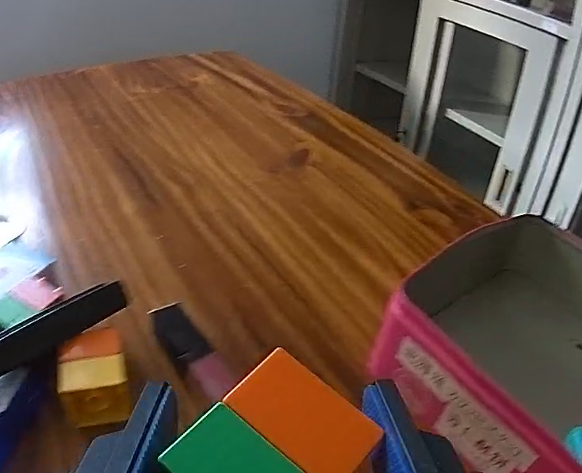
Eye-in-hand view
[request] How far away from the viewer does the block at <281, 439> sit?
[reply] 9.3 cm.
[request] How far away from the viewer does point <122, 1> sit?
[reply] 115.5 cm.
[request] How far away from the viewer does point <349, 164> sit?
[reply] 49.9 cm.
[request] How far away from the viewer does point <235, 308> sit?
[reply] 30.9 cm.
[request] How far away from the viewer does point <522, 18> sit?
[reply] 97.4 cm.
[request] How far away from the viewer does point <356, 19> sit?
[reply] 152.6 cm.
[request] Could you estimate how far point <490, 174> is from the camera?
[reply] 135.6 cm.
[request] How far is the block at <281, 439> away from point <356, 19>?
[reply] 164.5 cm.
